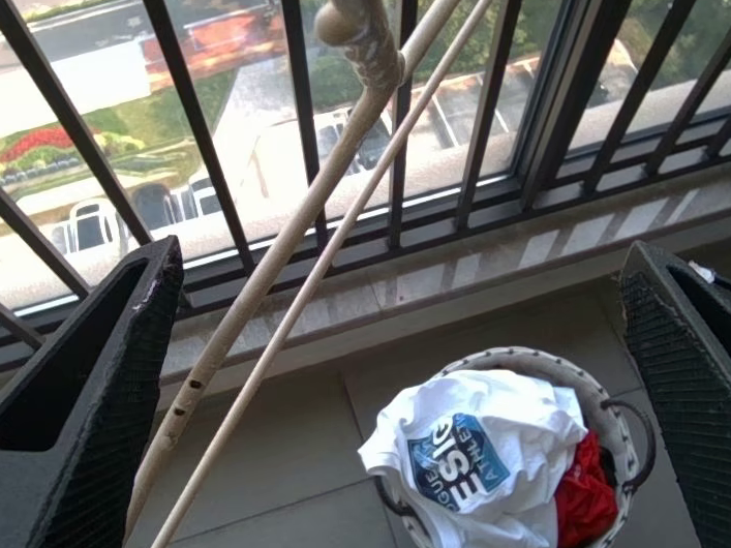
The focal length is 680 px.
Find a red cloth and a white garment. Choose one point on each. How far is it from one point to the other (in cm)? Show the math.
Red cloth: pixel (587, 499), depth ≈ 95.6 cm
White garment: pixel (478, 453), depth ≈ 87.8 cm
Offset across the image ≈ 19.0 cm
Depth offset = 95.6 - 87.8 = 7.8 cm
Distance = √(offset across the image² + depth offset²) = √(19.0² + 7.8²) = 20.5 cm
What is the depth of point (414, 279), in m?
1.109
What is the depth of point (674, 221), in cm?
114.8
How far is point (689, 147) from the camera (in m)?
1.120
